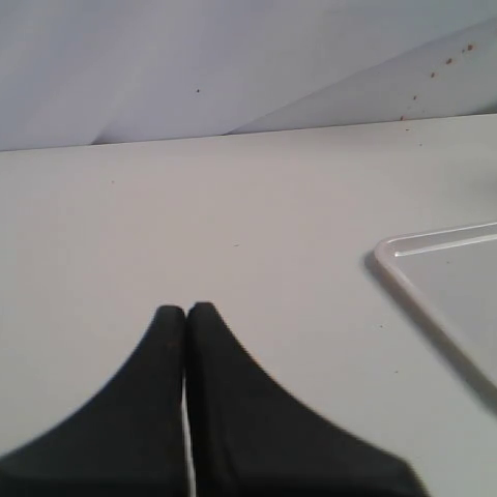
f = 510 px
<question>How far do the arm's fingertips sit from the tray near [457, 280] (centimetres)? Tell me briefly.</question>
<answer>Something like 37.6 centimeters.</answer>
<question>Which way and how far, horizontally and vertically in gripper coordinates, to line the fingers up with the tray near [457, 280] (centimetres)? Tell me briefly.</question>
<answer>Go 22.5 centimeters to the right and 11.8 centimeters down.</answer>
